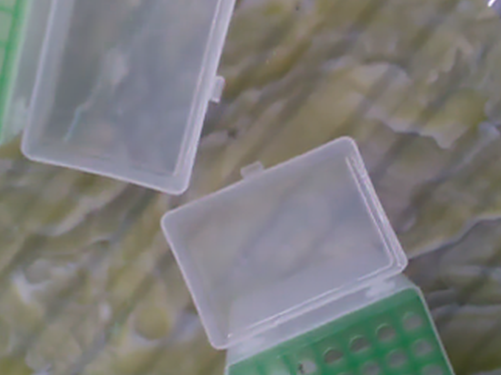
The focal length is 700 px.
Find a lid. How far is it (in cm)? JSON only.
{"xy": [127, 82], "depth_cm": 48.9}
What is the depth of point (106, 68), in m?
0.485
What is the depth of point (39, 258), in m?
0.512
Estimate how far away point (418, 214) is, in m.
0.537
